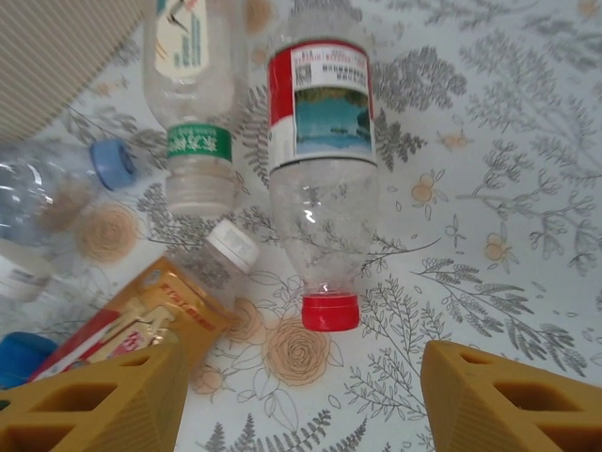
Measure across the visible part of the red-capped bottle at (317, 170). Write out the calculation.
True span ≈ 5.8 cm
Opposite edges: (271, 171), (378, 169)
Span in the image = √((378 - 271)² + (171 - 169)²) = 107 px
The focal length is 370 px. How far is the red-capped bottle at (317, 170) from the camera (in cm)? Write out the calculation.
Depth = focal length × true span / span in the image = 370 × 5.8 / 107 = 20.1 cm
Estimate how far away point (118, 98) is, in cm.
27.2
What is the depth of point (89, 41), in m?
0.26
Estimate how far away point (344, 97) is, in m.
0.19
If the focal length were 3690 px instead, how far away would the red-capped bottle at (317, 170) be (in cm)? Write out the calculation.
Depth = focal length × true span / span in the image = 3690 × 5.8 / 107 = 200.0 cm
